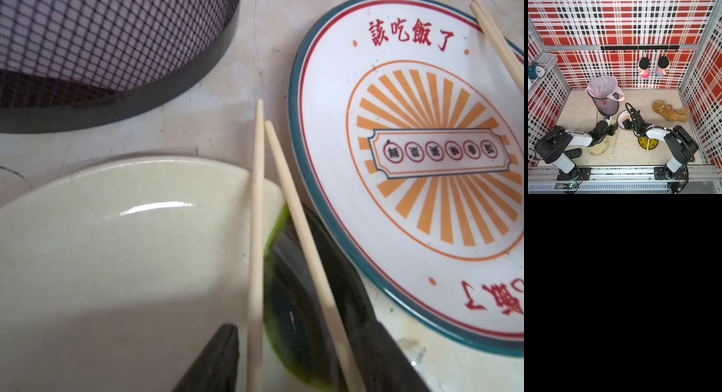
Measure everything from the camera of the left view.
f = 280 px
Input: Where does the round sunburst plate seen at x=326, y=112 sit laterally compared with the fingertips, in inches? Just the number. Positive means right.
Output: 0.6
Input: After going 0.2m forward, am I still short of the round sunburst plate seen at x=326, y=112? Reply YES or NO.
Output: NO
